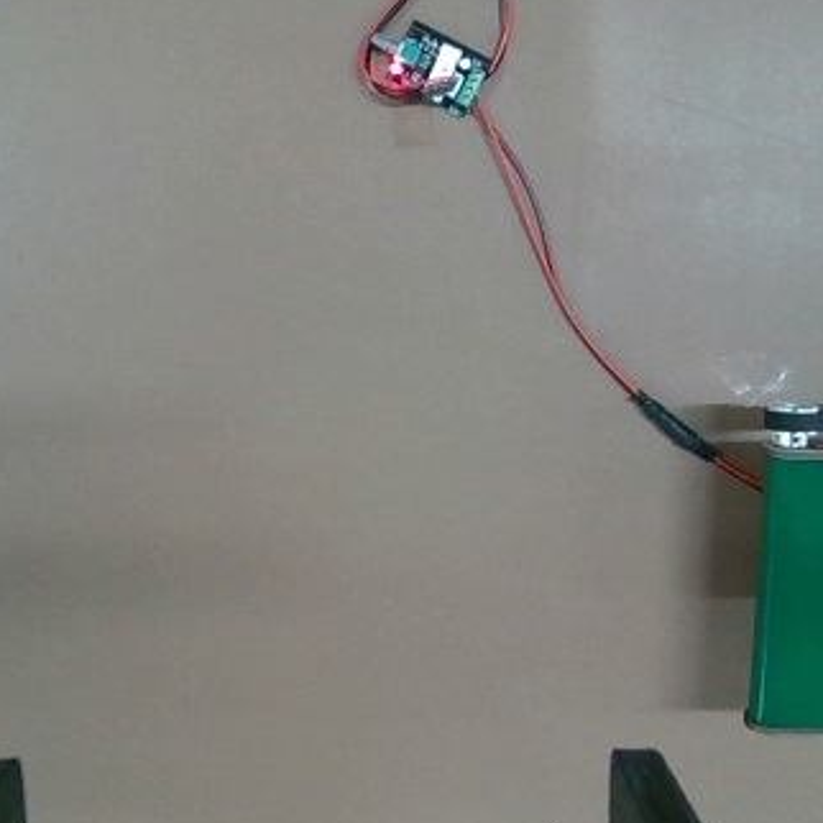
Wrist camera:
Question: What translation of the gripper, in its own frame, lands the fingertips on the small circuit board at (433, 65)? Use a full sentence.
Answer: To touch the small circuit board at (433, 65), the robot must shift its gripper 3.5 cm to the right, 21.2 cm up and 39.5 cm forward.

